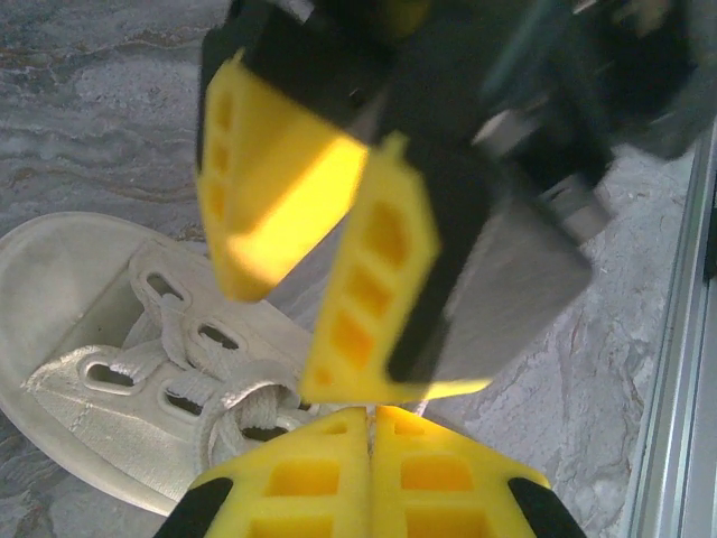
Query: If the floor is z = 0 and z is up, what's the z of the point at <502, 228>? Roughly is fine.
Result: 189 millimeters
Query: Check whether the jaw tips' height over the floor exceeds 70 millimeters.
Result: yes
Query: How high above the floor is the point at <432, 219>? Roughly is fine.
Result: 183 millimeters
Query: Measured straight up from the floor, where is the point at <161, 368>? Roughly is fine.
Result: 57 millimeters
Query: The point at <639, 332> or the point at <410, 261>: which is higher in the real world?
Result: the point at <410, 261>
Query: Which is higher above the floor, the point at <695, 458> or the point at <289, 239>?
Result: the point at <289, 239>
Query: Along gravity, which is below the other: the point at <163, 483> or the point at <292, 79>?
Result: the point at <163, 483>
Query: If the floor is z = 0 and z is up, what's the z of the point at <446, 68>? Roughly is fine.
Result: 194 millimeters
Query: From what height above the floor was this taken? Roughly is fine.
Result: 231 millimeters
